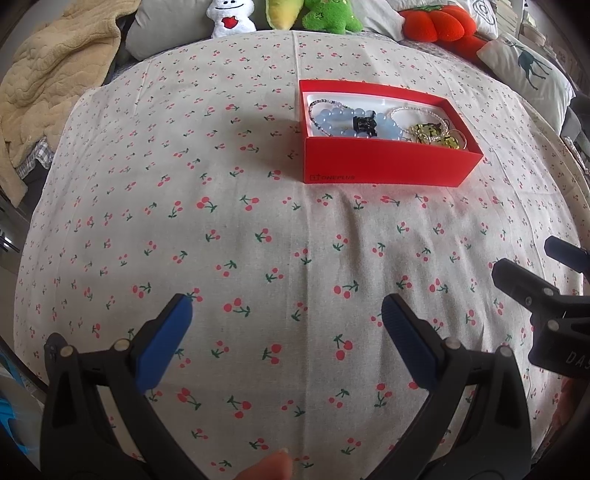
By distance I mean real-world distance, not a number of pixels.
A straight line from point (458, 218) to point (170, 62) would be 52.0 cm long.
The distance from the camera to point (170, 62) is 30.6 cm.
From point (243, 295) to point (142, 296) it is 8.5 cm.
Point (142, 296) has a depth from the camera of 14.9 cm.
Point (458, 218) has a depth from the camera of 17.2 cm.
